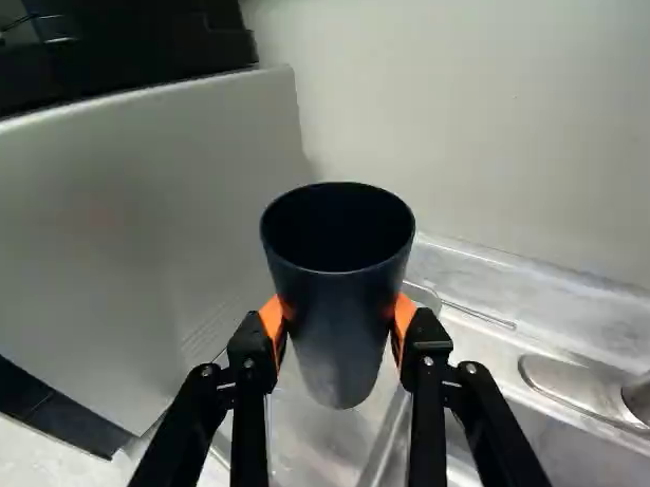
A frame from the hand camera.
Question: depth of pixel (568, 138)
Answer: 25.6 cm.

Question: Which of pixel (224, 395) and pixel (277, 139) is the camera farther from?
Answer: Pixel (277, 139).

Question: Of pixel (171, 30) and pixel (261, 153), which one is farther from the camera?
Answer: Pixel (261, 153).

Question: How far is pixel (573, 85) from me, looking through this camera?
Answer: 23.3 cm.

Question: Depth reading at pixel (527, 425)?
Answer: 28.9 cm.

